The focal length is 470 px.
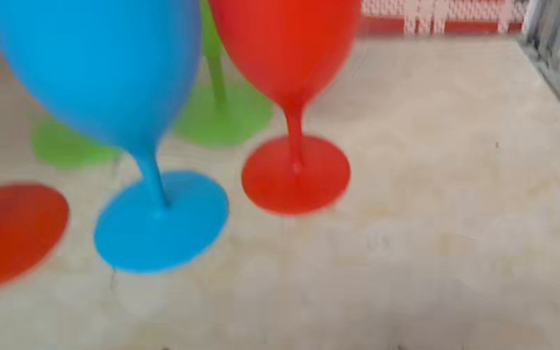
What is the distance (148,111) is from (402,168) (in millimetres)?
185

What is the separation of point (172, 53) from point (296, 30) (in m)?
0.055

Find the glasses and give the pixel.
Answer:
(127, 25)

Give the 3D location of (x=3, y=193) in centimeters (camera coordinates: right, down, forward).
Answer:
(-16.4, 0.8, 34.2)

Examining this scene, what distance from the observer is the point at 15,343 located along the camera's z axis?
27.4 cm

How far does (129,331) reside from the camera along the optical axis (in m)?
0.272

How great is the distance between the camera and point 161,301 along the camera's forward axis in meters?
0.282

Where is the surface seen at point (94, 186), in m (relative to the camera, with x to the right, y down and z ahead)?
(-0.115, 0.005, 0.345)

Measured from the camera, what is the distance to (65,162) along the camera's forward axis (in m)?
0.362

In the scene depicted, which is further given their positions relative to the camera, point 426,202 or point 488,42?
point 488,42

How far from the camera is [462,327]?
0.825 feet

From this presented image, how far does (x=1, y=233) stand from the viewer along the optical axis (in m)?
0.319

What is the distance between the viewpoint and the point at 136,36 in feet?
0.647

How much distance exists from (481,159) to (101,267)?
10.27 inches

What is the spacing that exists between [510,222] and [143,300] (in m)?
0.228

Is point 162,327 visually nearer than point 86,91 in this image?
No

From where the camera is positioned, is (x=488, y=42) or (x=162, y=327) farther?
(x=488, y=42)

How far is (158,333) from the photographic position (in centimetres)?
26.9
